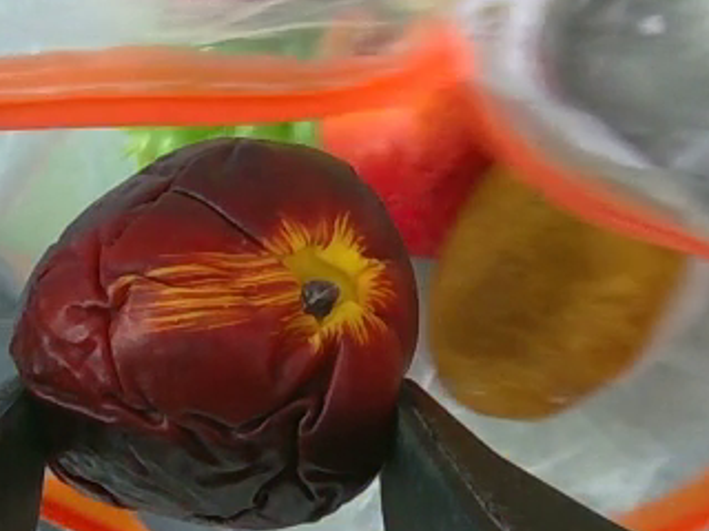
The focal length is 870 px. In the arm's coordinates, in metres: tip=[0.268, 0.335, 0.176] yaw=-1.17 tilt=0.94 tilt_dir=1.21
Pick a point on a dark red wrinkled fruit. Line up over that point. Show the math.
Dark red wrinkled fruit: pixel (227, 324)
Where the gripper would land: (212, 393)
Error right in the picture ≈ 0.020 m
Error up in the picture ≈ 0.021 m
Picture right, in the arm's axes = (cos(yaw), sin(yaw)) = (cos(-1.17), sin(-1.17)) = (0.390, -0.921)
Picture up, in the arm's axes = (-sin(yaw), cos(yaw)) = (0.921, 0.390)
Move = error right × picture right + error up × picture up = 0.020 × (0.390, -0.921) + 0.021 × (0.921, 0.390) = (0.027, -0.010) m
New position = tip + move = (0.268, 0.335) + (0.027, -0.010) = (0.295, 0.325) m
Distance to move = √(0.027² + (-0.010)²) = 0.029 m
Lined up before the move (within 0.02 m)? 0.029 ≥ 0.02, so no
